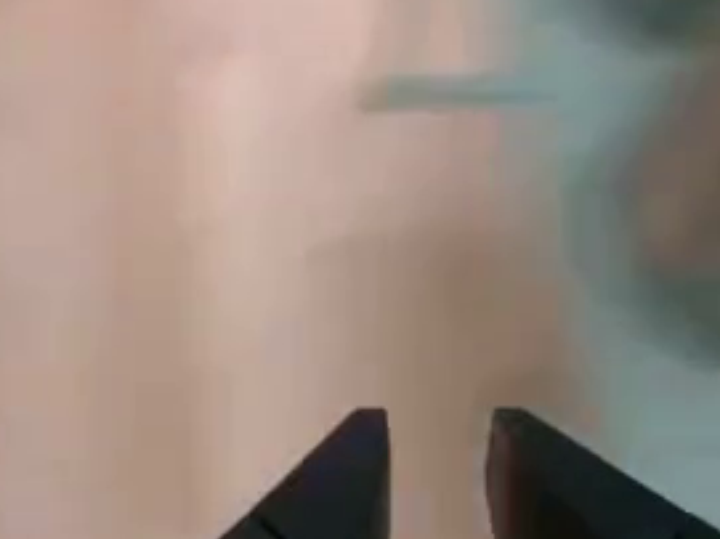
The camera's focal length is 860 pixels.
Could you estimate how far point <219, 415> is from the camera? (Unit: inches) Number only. 12.7
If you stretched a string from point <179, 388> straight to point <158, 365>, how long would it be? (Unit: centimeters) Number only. 1.3
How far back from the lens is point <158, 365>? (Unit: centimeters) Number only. 32.8
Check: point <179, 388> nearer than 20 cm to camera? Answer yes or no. No.
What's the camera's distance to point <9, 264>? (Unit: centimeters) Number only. 33.9
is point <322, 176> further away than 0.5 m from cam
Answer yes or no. No.
